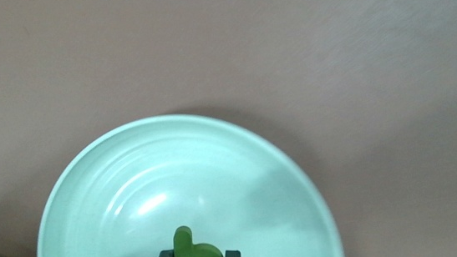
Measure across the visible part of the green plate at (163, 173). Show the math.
Actual span ≈ 18.1 cm
Edge pixels: (44, 211), (329, 213)
Apparent span = sqrt((329 - 44)^2 + (213 - 211)^2) = 285 px
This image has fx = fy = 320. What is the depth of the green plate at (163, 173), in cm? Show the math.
Depth = focal length * actual span / apparent span = 320 * 18.1 / 285 = 20.3 cm
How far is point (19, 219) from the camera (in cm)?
24.9
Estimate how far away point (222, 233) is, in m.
0.217
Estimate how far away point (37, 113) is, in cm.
23.9
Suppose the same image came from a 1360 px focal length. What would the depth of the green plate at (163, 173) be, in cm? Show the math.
Depth = focal length * actual span / apparent span = 1360 * 18.1 / 285 = 86.4 cm
